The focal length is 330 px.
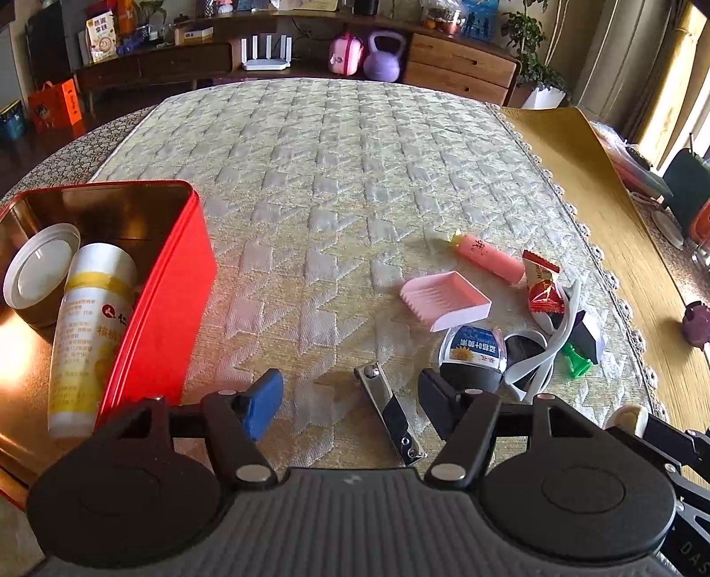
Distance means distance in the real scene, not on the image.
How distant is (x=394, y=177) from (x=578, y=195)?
26.0 centimetres

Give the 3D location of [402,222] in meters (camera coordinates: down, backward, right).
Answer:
(-0.057, -0.254, 0.040)

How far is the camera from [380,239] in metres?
0.24

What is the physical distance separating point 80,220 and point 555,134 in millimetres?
641

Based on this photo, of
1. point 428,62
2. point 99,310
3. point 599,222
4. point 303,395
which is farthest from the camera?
point 428,62

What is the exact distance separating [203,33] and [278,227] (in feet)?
5.62

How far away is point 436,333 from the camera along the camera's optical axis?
7.77 inches

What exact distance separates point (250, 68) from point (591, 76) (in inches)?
67.90

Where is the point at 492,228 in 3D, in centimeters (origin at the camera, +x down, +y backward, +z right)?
(-5.9, -26.6, 12.2)

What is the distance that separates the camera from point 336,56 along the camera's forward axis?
1.25m

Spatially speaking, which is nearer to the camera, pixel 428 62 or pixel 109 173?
pixel 109 173

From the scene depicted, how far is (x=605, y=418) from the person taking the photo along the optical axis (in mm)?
170

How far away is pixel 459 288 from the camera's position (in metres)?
0.20

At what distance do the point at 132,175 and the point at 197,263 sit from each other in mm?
189

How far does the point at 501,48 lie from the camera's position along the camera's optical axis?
1210 millimetres

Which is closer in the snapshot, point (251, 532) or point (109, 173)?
point (251, 532)

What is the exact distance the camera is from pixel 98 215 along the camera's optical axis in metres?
0.18

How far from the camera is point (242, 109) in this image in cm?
35.4

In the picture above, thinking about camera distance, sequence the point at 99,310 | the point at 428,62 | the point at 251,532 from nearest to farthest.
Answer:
1. the point at 251,532
2. the point at 99,310
3. the point at 428,62

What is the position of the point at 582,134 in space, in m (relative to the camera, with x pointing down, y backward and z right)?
(-0.273, -0.412, 0.392)

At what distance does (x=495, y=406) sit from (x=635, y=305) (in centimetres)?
28.6

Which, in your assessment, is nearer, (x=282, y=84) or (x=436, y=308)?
(x=436, y=308)

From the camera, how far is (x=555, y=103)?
1.24m
